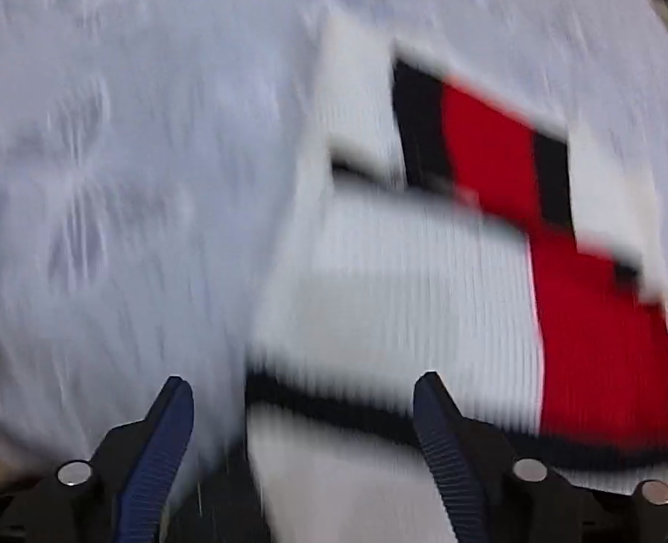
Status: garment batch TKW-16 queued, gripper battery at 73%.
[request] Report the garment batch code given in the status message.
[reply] The garment batch code is TKW-16.
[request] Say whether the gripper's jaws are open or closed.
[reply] Open
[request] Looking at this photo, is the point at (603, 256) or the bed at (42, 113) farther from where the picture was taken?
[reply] The point at (603, 256)
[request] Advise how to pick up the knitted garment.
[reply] Pinch a fold gently and lift slowly, without snagging the knit.
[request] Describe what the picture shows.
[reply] A gripper with two dark fingers is held over a white, red and black ribbed knit garment lying on a pale bluish-grey patterned cloth.
